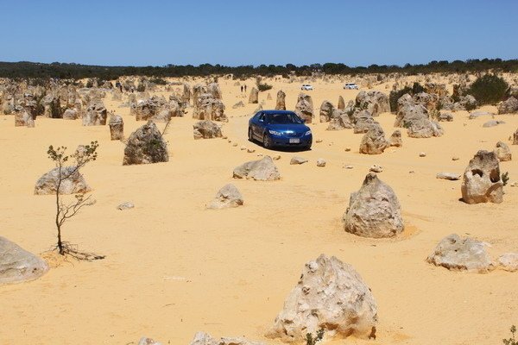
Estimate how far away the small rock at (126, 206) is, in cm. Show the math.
Opposite edges: (116, 207), (134, 205)
Physical size: about 39.7 cm
Size in pixels = sqrt((134 - 116)^2 + (207 - 205)^2) = 18 px
Focal length: about 550 px
Distance = focal length * physical size / size in pixels = 550 * 39.7 / 18 = 1213.1 cm
